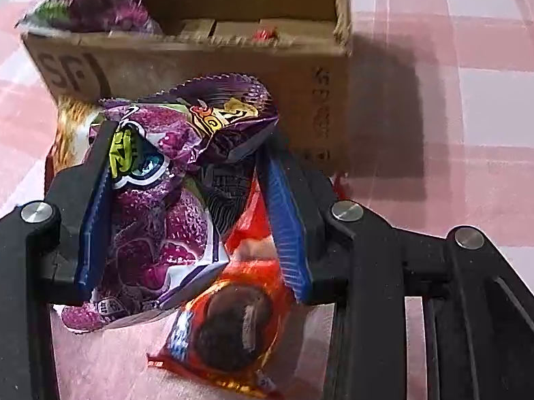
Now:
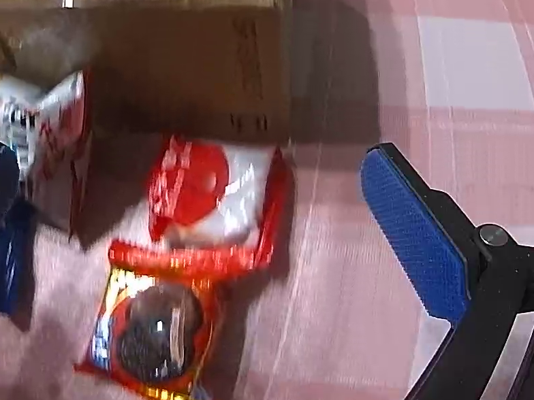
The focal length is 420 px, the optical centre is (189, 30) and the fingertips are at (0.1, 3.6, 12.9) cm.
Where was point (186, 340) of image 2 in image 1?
[257, 331]
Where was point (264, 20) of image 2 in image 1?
[337, 67]
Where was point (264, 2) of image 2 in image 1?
[337, 52]
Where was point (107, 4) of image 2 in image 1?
[209, 48]
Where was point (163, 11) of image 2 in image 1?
[255, 56]
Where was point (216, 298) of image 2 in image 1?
[284, 298]
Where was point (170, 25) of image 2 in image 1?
[257, 68]
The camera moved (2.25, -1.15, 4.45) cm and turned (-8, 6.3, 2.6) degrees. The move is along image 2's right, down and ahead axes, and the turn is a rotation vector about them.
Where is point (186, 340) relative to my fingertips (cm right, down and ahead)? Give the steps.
In image 1: (257, 331)
Lens distortion: noticeable, but triangulation still works here
Corrected for the turn = (257, 331) rotated by (8, -6.3, -2.6) degrees = (218, 245)
Shift in y = 245 - 340 = -95 px
Pixels from centre = 245 - 30 = 215 px
Depth = (focal length × move down - pixels from centre × move ahead) / shift = (420 × (-1.15) - 215 × 4.45) / (-95) = (-483 - 956.75) / (-95) = -1439.75 / (-95) = 15.2 cm
Right of the camera ≈ -0.1 cm
Down from the camera ≈ 14.1 cm
From the fingertips = (right, down, depth) - fingertips = (-0.1, 14.1, 15.2) - (0.1, 3.6, 12.9) = (-0.2, 10.5, 2.3) cm
Between the fingers? no
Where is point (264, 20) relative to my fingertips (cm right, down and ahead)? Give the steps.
In image 1: (337, 67)
Lens distortion: too large to triangulate
Estimated depth ≈ 17.8 cm
Right of the camera = (x - centre x) × depth / focal length = (264 - 189) × 17.8 / 420 = 3.2 cm
Down from the camera = (y - centre y) × depth / focal length = (20 - 30) × 17.8 / 420 = -0.4 cm
From the fingertips = (right, down, depth) - fingertips = (3.2, -0.4, 17.8) - (0.1, 3.6, 12.9) = (3.1, -4.0, 4.9) cm
Between the fingers? no
